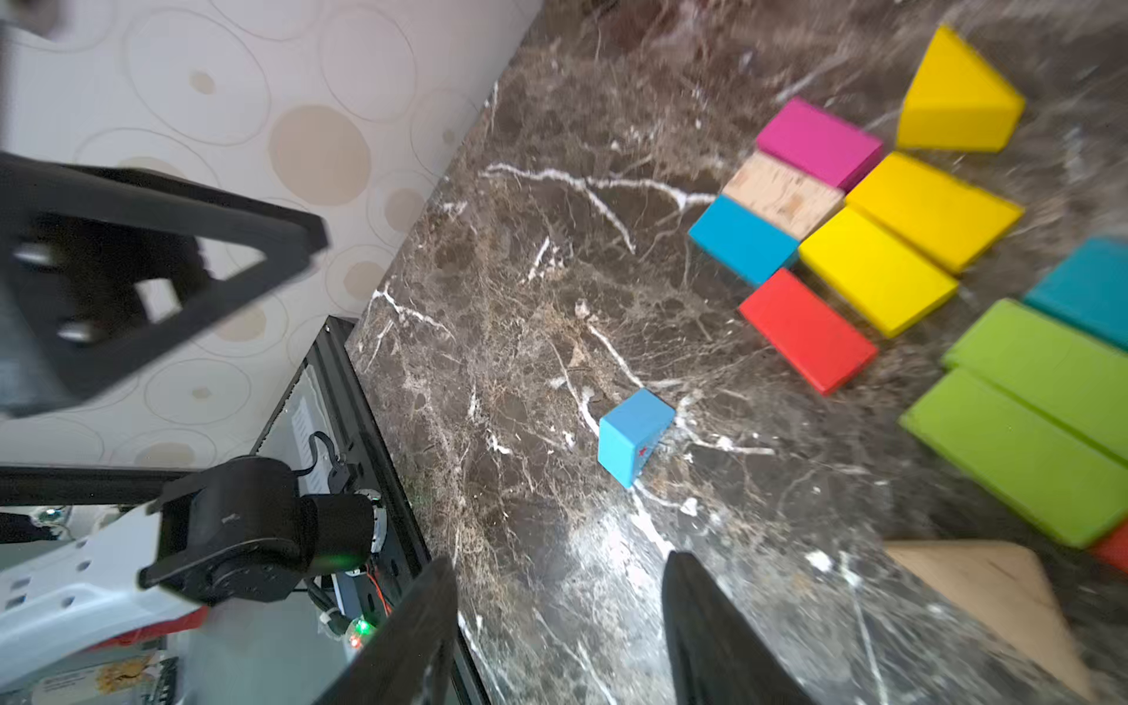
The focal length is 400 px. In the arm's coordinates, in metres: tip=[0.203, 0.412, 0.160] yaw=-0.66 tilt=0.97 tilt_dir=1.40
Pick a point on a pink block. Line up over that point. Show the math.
Pink block: at (812, 140)
Going straight down, the gripper lands at: (723, 539)
Offset right in the picture ≈ 0.079 m
Offset up in the picture ≈ 0.198 m
Picture right, in the arm's axes = (cos(yaw), sin(yaw)) = (cos(-0.66), sin(-0.66)) = (0.790, -0.613)
Picture up, in the arm's axes = (-sin(yaw), cos(yaw)) = (0.613, 0.790)
Move = offset right × picture right + offset up × picture up = 0.079 × (0.790, -0.613) + 0.198 × (0.613, 0.790) = (0.184, 0.108) m
Target = tip + move = (0.203, 0.412) + (0.184, 0.108) = (0.387, 0.520) m
Length of the move = √(0.184² + 0.108²) = 0.213 m
Already lined up (within 0.02 m)? 0.213 ≥ 0.02, so no
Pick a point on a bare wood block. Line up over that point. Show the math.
Bare wood block: at (769, 187)
Going straight down, the gripper lands at: (723, 539)
Offset right in the picture ≈ 0.053 m
Offset up in the picture ≈ 0.181 m
Picture right, in the arm's axes = (cos(yaw), sin(yaw)) = (cos(-0.66), sin(-0.66)) = (0.790, -0.613)
Picture up, in the arm's axes = (-sin(yaw), cos(yaw)) = (0.613, 0.790)
Move = offset right × picture right + offset up × picture up = 0.053 × (0.790, -0.613) + 0.181 × (0.613, 0.790) = (0.153, 0.111) m
Target = tip + move = (0.203, 0.412) + (0.153, 0.111) = (0.356, 0.523) m
Length of the move = √(0.153² + 0.111²) = 0.189 m
Already lined up (within 0.02 m)? 0.189 ≥ 0.02, so no
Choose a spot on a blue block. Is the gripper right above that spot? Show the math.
Blue block: at (632, 427)
Going straight down, the gripper lands at: (723, 539)
Offset right in the picture ≈ -0.040 m
Offset up in the picture ≈ 0.056 m
Picture right, in the arm's axes = (cos(yaw), sin(yaw)) = (cos(-0.66), sin(-0.66)) = (0.790, -0.613)
Picture up, in the arm's axes = (-sin(yaw), cos(yaw)) = (0.613, 0.790)
Move = offset right × picture right + offset up × picture up = -0.040 × (0.790, -0.613) + 0.056 × (0.613, 0.790) = (0.003, 0.069) m
Target = tip + move = (0.203, 0.412) + (0.003, 0.069) = (0.206, 0.481) m
Length of the move = √(0.003² + 0.069²) = 0.069 m
Lined up (within 0.02 m)? 0.069 ≥ 0.02, so no
